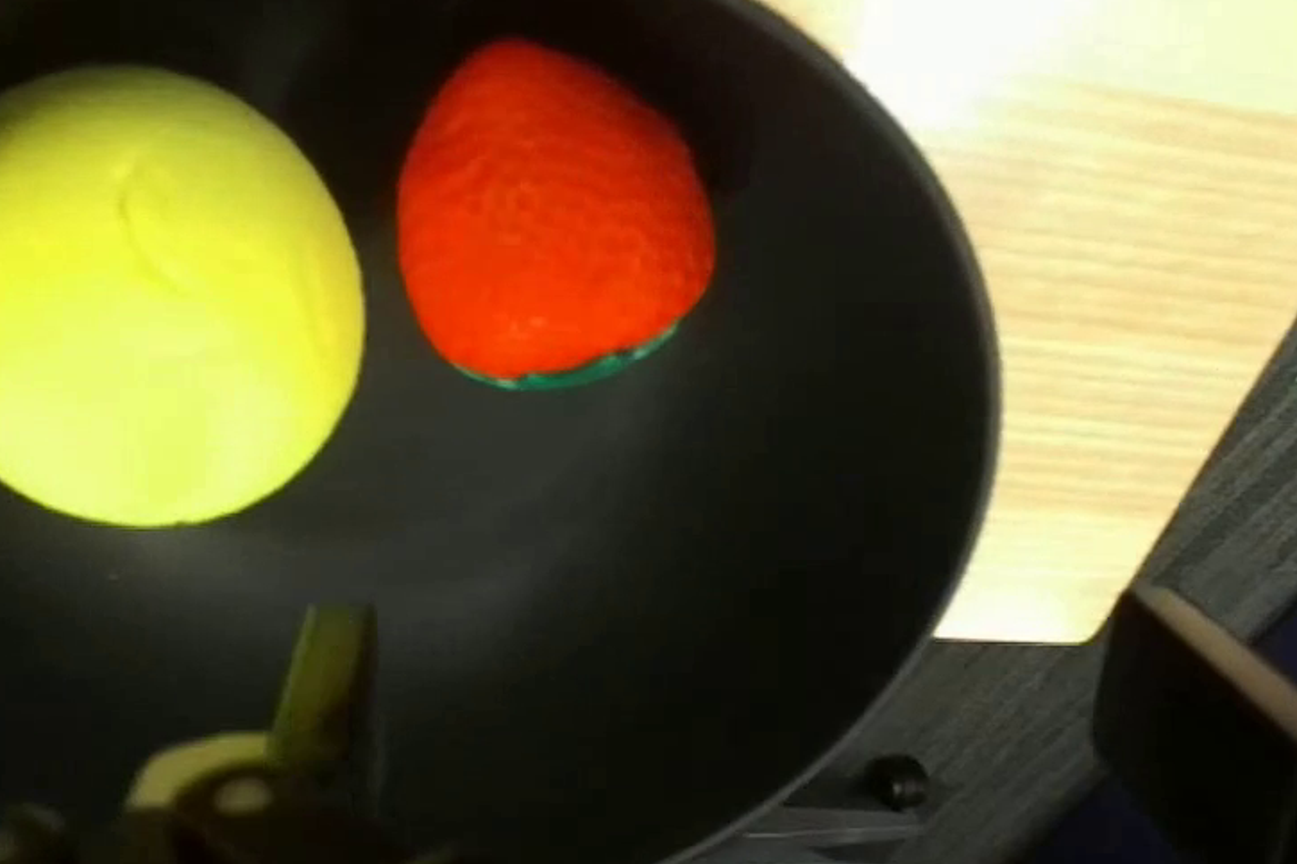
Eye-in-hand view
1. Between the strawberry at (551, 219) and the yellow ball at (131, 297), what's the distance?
55 mm
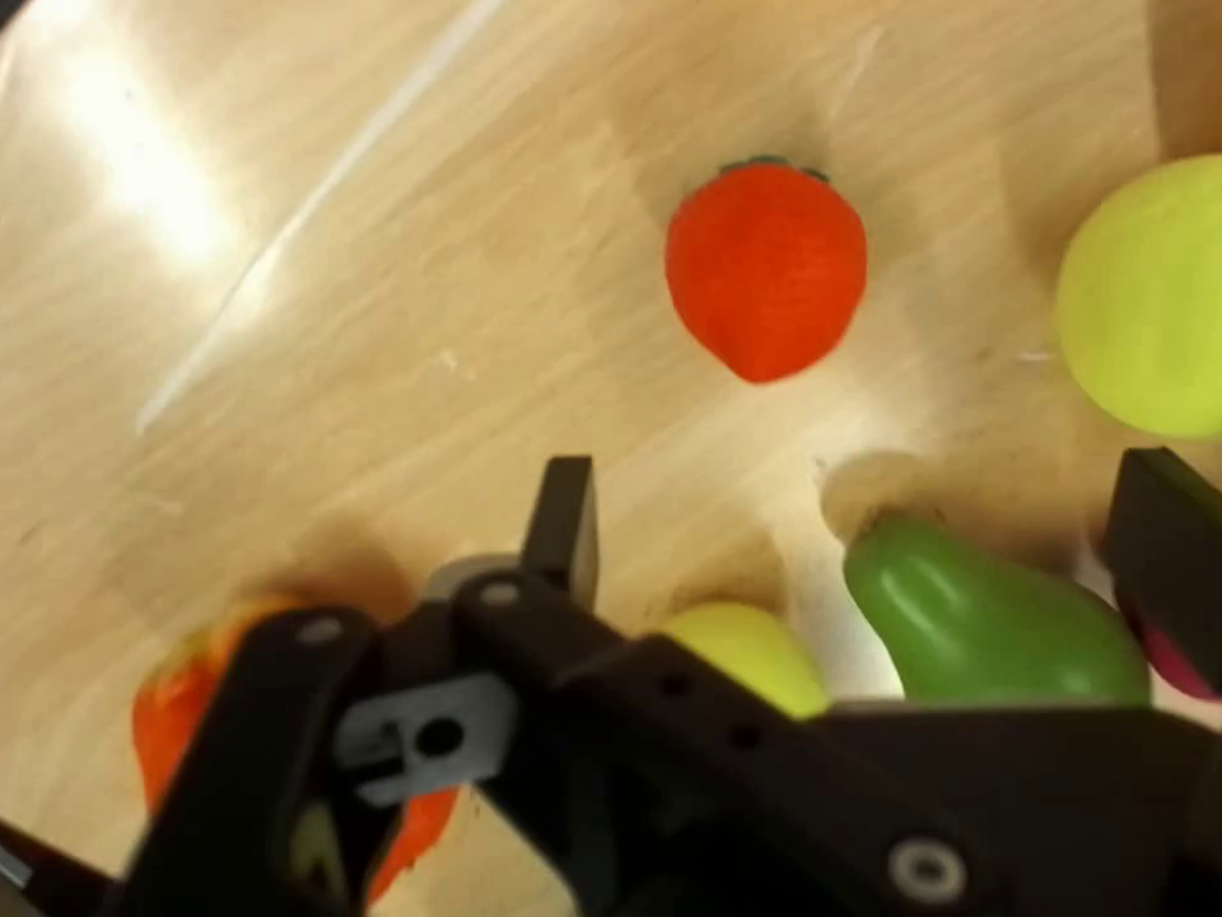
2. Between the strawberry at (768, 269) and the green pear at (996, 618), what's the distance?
113 mm
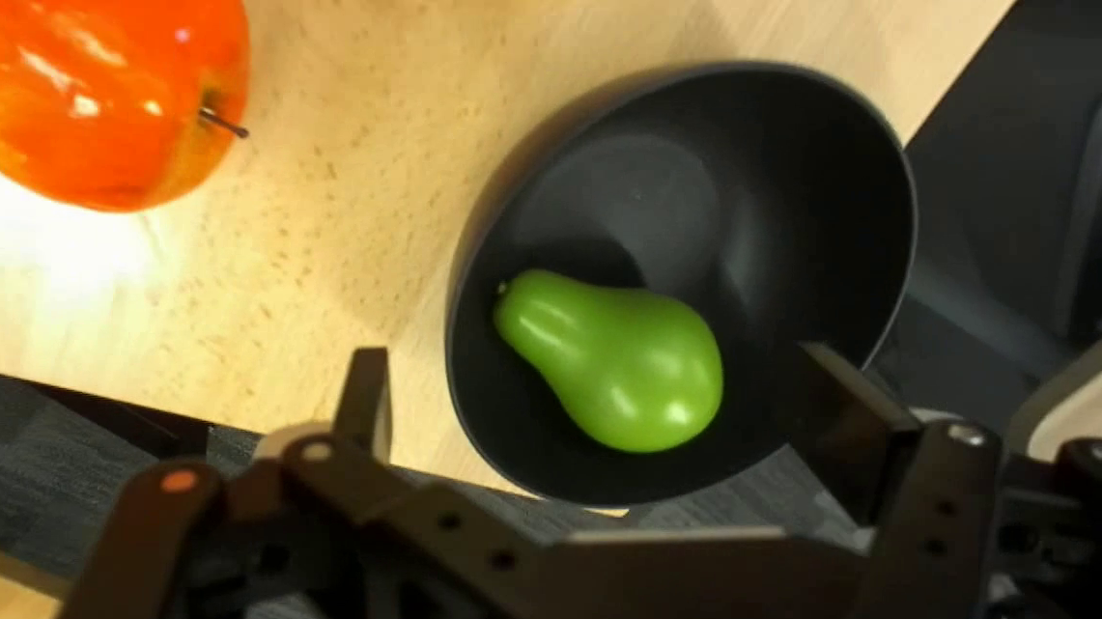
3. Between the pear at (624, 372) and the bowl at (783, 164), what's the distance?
100 mm
